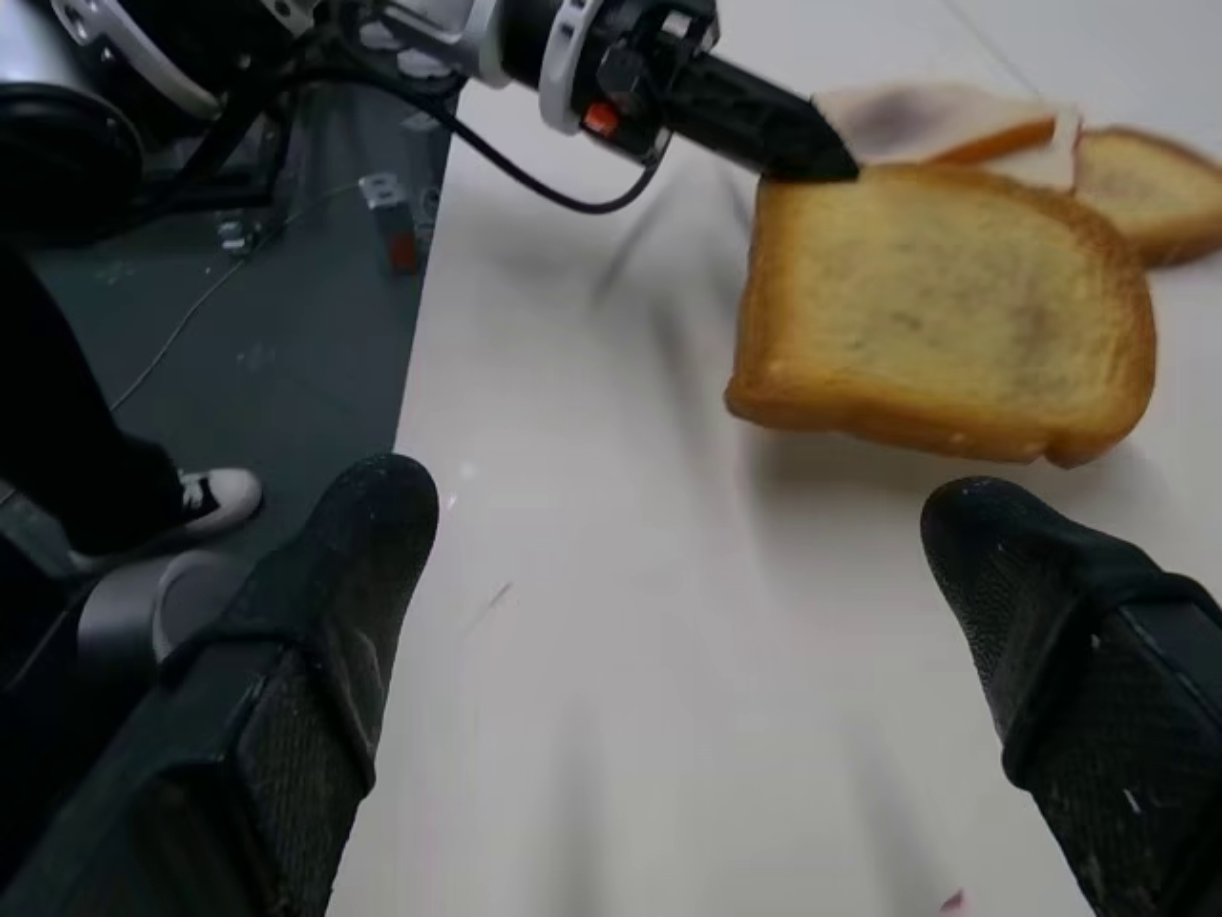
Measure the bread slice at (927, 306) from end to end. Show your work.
Physical span ≈ 13.9 cm
Opposite edges: (749, 280), (1153, 341)
Span in pixels = √((1153 − 749)² + (341 − 280)²) = 409 px
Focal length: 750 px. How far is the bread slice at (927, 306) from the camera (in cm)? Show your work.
Depth = focal length × physical span ÷ span in pixels = 750 × 13.9 ÷ 409 = 25.5 cm
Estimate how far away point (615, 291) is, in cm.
35.2
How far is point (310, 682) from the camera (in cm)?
6.6
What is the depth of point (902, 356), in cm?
25.0
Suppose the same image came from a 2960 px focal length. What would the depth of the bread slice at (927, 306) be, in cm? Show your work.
Depth = focal length × physical span ÷ span in pixels = 2960 × 13.9 ÷ 409 = 100.6 cm
